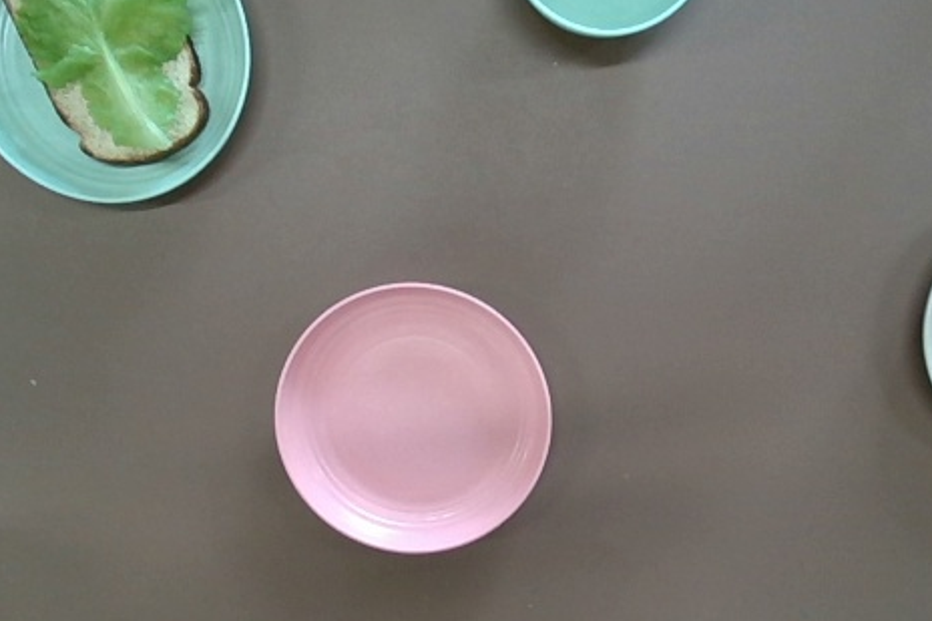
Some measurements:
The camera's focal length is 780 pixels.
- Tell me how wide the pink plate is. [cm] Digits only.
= 19.8
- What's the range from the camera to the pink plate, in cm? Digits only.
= 57.9
